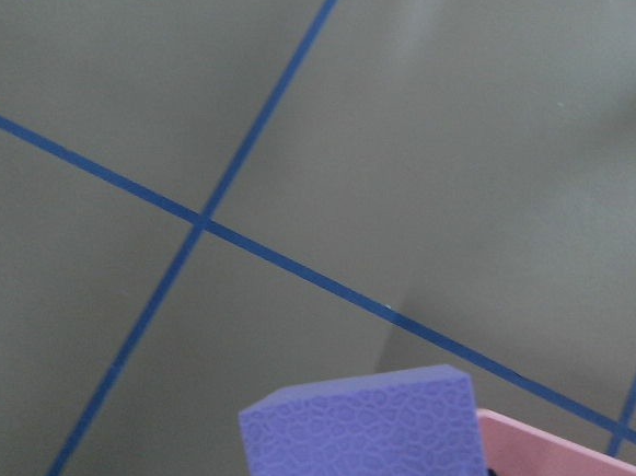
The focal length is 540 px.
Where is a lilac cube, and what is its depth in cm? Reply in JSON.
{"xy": [405, 424], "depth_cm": 13.4}
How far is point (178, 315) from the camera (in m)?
0.432
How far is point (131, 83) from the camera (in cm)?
45.5
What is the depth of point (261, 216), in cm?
45.0
